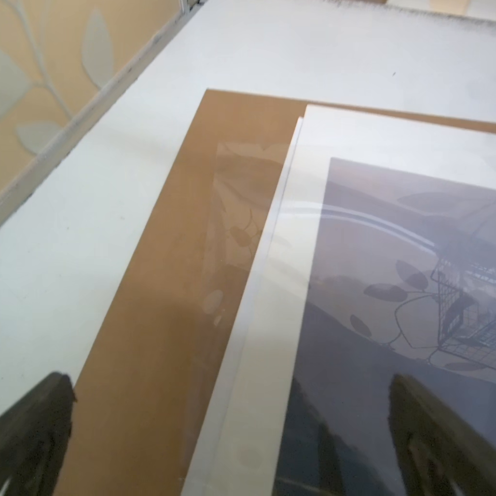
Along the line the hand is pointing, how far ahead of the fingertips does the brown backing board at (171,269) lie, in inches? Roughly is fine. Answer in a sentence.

Measured along the approach axis, the fingertips are short of the brown backing board by 4 in.

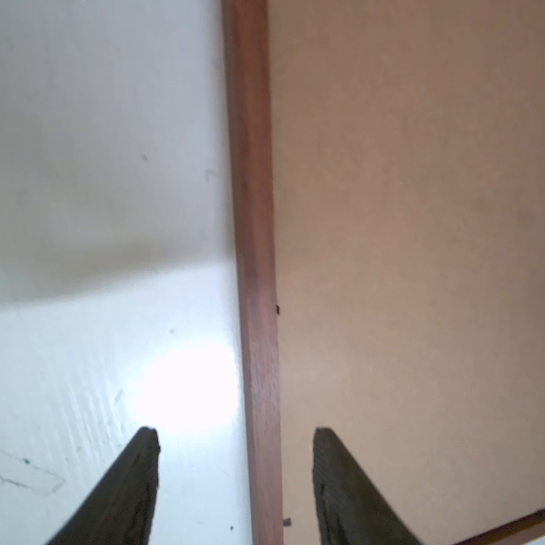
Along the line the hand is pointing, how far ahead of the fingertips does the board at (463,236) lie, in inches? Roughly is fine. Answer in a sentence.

Measured along the approach axis, the fingertips are short of the board at (463,236) by 4 in.

